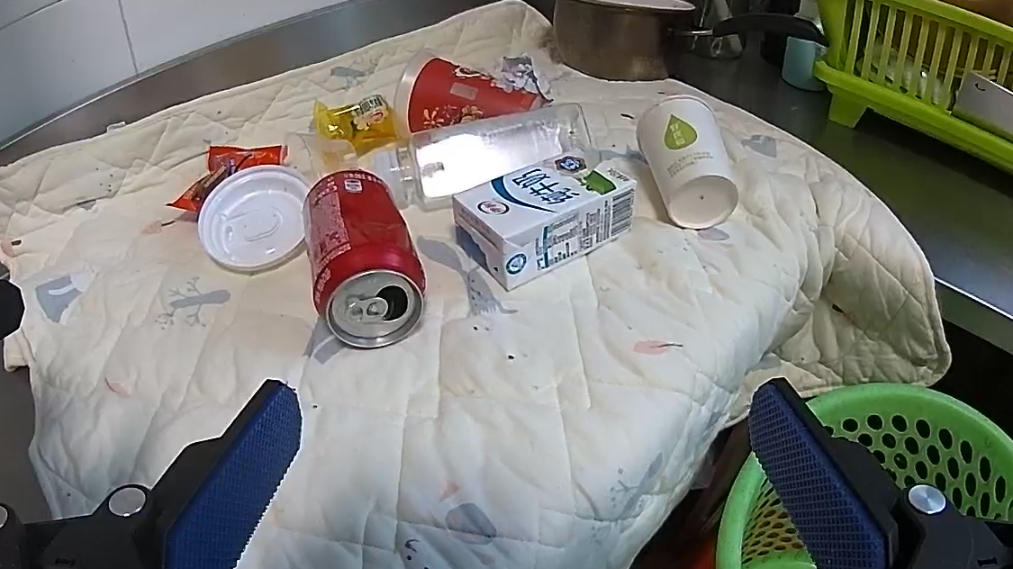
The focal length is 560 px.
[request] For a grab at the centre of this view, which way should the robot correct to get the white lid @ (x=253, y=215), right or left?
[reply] Left
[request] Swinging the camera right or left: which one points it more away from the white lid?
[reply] Right
